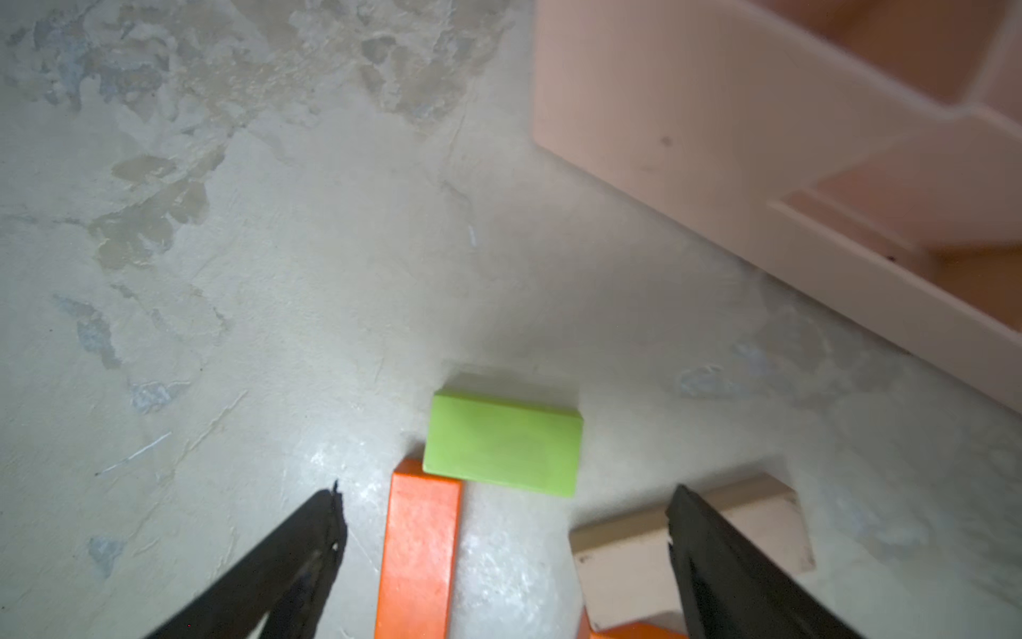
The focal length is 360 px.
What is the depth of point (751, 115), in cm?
8.8
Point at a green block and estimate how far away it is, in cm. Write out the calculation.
Location: (502, 442)
Opposite edges: (429, 431), (578, 455)
Size in pixels = √((578 - 429)² + (455 - 431)²) = 151 px
Real size ≈ 6.1 cm
Distance from the camera = focal length · real size / size in pixels = 360 · 6.1 / 151 = 14.5 cm
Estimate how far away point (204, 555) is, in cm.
16.2
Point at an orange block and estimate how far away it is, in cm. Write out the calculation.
Location: (417, 573)
Opposite edges: (384, 548), (454, 555)
Size in pixels = √((454 - 384)² + (555 - 548)²) = 70 px
Real size ≈ 2.9 cm
Distance from the camera = focal length · real size / size in pixels = 360 · 2.9 / 70 = 14.9 cm
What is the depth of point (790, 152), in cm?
9.3
